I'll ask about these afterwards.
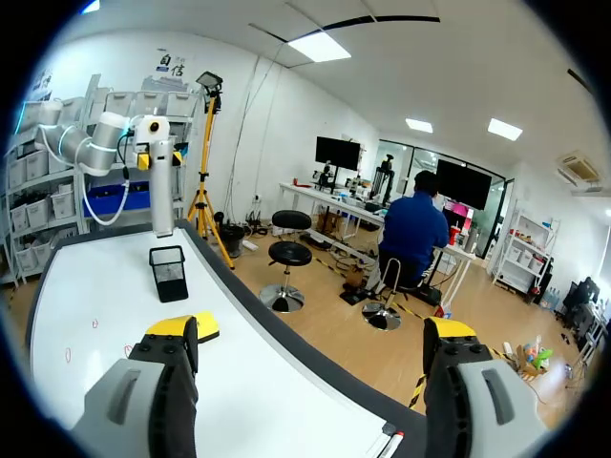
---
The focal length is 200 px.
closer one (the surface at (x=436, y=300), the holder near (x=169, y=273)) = The holder near (x=169, y=273)
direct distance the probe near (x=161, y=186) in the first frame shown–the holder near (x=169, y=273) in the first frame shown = 0.17 m
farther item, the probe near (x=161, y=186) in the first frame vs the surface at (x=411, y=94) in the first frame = The surface at (x=411, y=94) in the first frame
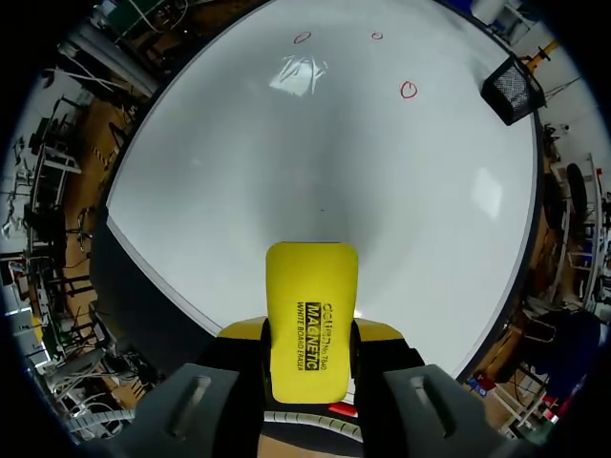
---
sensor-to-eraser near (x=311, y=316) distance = 0.09 m
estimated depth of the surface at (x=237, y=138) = 0.18 m
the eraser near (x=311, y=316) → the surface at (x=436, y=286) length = 0.15 m
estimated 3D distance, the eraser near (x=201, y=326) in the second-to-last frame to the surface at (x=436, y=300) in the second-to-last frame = 2.25 m
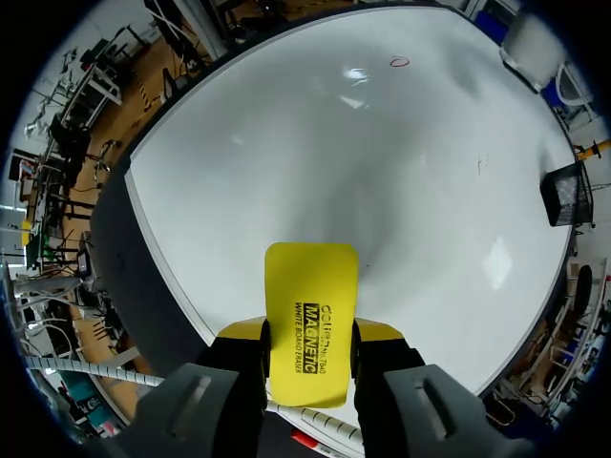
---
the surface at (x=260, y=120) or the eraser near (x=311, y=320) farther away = The surface at (x=260, y=120)
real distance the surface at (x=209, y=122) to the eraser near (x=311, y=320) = 0.22 m
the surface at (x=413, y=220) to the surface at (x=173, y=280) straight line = 0.24 m
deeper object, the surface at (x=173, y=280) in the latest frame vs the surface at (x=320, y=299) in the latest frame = The surface at (x=173, y=280) in the latest frame
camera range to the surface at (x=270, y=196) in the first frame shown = 3.26 m
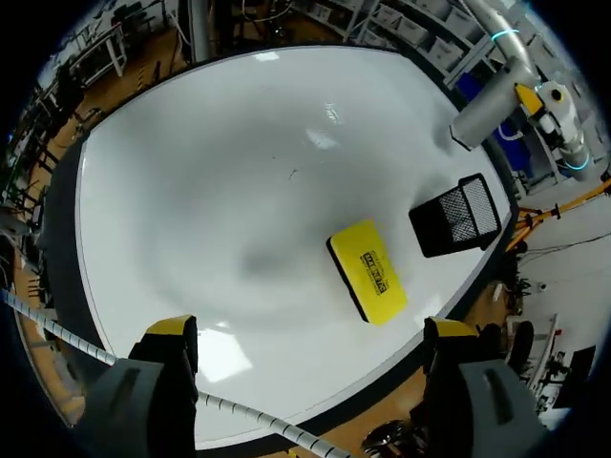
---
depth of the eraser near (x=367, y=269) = 0.19 m
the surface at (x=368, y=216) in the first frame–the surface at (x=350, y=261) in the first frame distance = 0.93 m
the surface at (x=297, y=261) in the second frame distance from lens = 0.09 m
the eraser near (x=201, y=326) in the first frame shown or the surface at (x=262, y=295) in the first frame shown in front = The eraser near (x=201, y=326) in the first frame shown
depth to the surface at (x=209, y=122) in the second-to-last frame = 0.18 m
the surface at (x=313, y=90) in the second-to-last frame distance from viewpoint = 0.17 m
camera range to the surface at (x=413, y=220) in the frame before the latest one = 0.16 m
